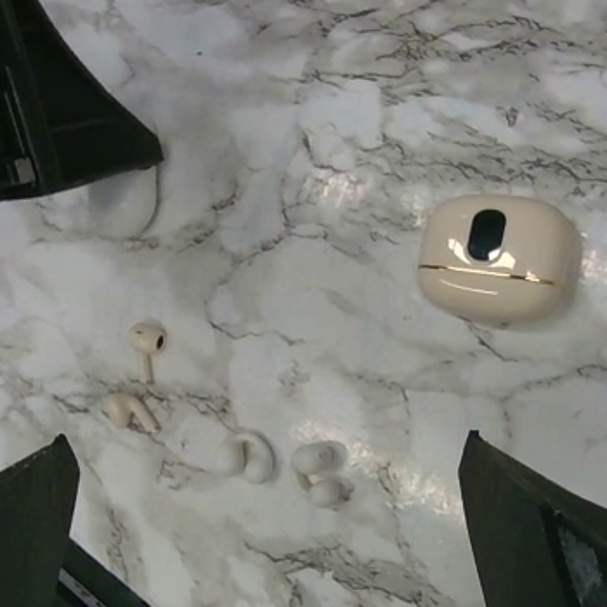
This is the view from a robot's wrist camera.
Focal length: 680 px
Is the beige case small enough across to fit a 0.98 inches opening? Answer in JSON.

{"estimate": false}

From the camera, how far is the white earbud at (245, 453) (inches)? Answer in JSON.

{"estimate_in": 12.6}

